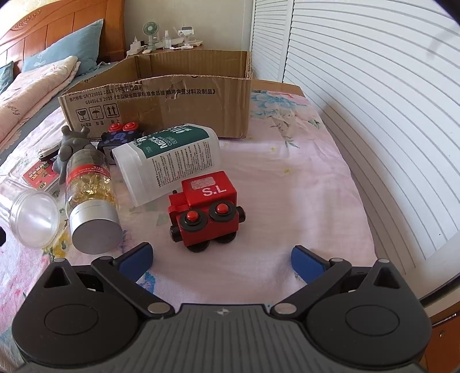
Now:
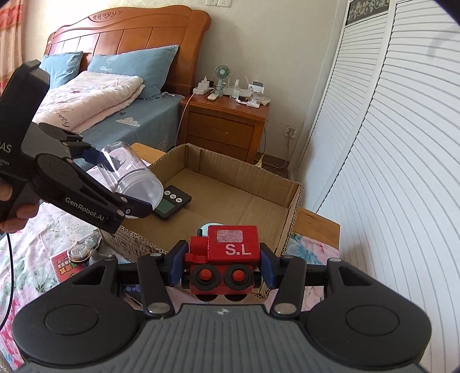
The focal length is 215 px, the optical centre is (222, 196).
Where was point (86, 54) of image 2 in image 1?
[17, 63]
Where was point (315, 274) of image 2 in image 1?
on the gripper
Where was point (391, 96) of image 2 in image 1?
out of view
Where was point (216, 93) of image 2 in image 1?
[149, 48]
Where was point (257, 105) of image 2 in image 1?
[191, 47]
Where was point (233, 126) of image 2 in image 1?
hidden
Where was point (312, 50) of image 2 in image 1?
out of view
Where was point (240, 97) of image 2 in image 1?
[173, 45]
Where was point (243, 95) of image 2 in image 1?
[176, 43]
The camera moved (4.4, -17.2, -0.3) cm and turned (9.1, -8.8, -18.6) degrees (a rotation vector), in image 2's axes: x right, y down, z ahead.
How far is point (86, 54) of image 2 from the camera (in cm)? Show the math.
Same point in image 1: (17, 63)
Lens distortion: too large to triangulate
Depth by eye ≈ 119.1 cm
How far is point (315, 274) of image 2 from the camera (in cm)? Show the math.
Same point in image 1: it moves with the camera, so can't triangulate
Depth by eye ≈ 8.4 cm
